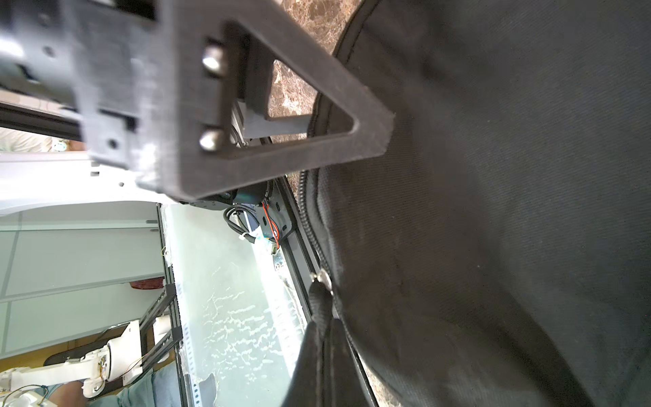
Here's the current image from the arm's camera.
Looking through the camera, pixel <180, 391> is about 57 centimetres away.
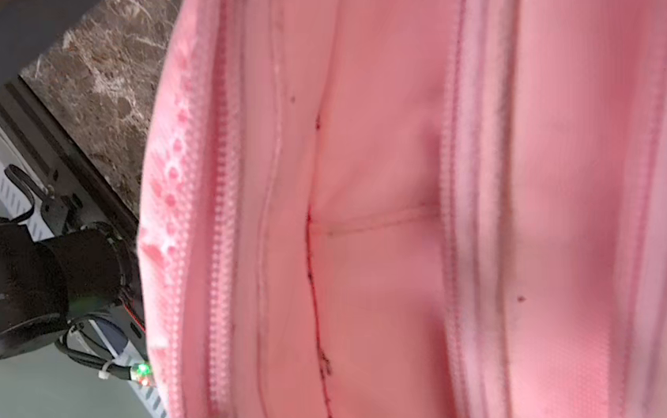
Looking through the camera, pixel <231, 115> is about 9 centimetres away.
